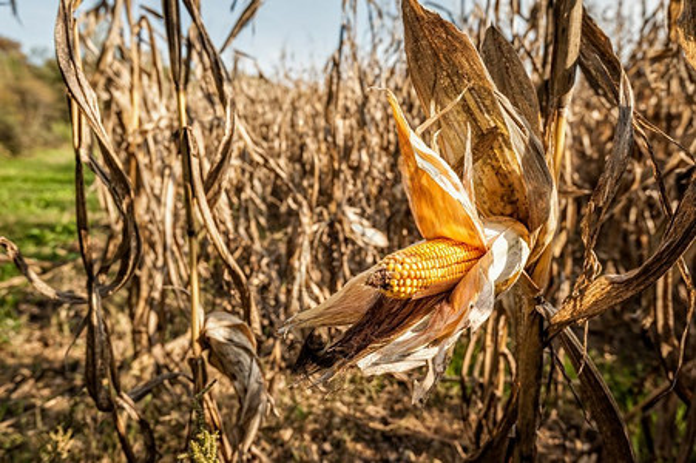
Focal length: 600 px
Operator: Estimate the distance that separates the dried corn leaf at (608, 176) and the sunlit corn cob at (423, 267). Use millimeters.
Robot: Somewhere around 207 millimeters.
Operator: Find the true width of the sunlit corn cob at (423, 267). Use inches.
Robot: Maybe 1.6 inches.
